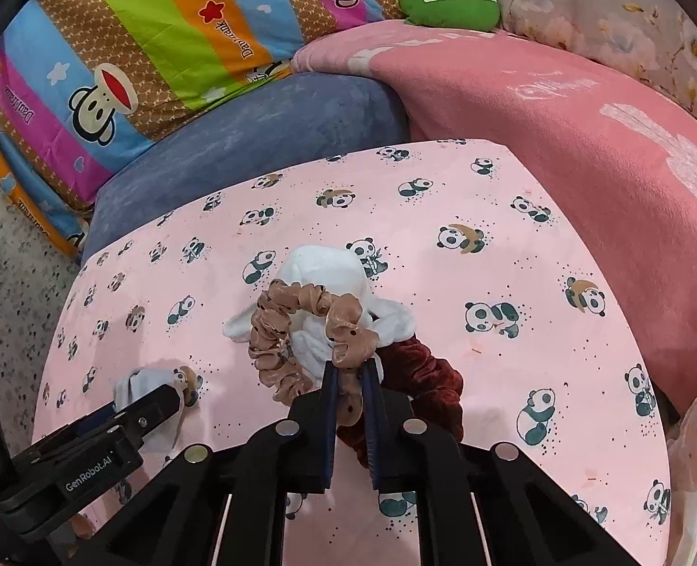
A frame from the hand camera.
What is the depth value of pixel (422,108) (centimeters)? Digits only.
43.8
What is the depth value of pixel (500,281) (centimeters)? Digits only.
17.3
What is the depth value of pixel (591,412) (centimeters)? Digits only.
11.1
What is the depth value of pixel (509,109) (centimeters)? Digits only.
28.3
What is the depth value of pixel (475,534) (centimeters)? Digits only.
3.8
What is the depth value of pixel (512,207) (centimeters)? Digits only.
20.9
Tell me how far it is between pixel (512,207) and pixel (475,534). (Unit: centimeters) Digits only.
23.2
